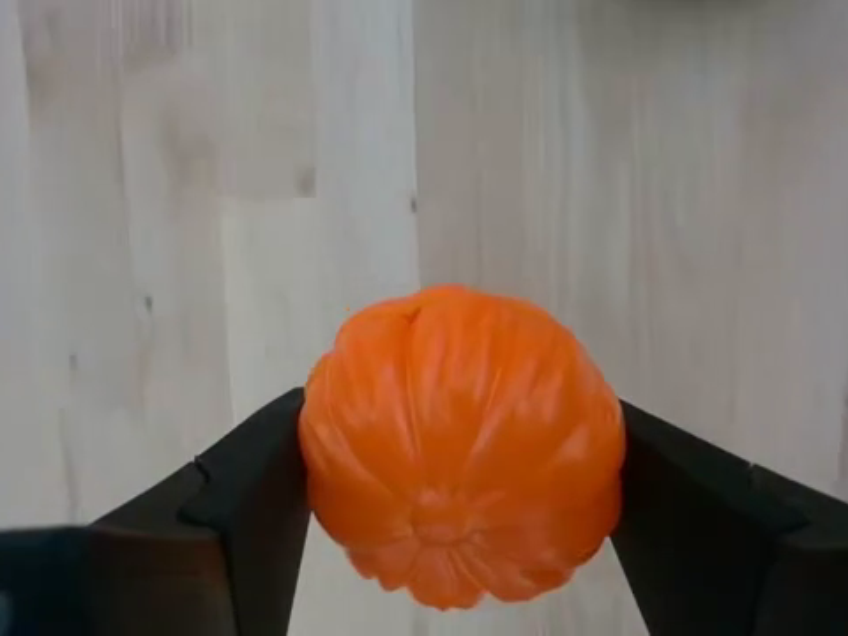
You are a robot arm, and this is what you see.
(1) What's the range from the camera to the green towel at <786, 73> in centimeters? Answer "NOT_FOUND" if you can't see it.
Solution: NOT_FOUND
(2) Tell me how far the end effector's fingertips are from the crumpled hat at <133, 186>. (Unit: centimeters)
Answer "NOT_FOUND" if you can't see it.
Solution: NOT_FOUND
